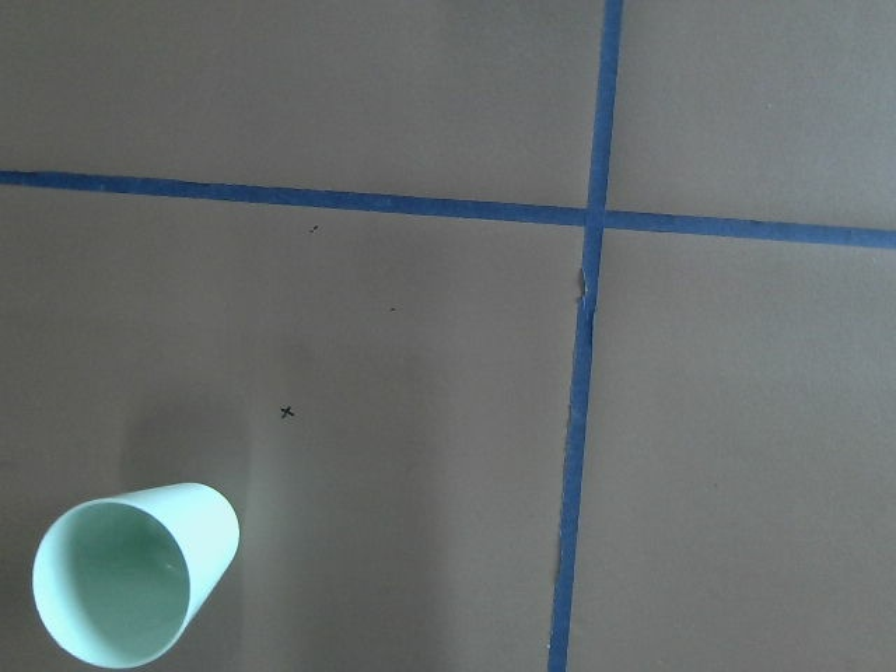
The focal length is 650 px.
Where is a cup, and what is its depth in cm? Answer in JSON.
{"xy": [129, 563], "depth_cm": 35.3}
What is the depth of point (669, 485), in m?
0.359
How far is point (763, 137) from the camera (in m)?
0.357
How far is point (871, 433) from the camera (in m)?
0.353
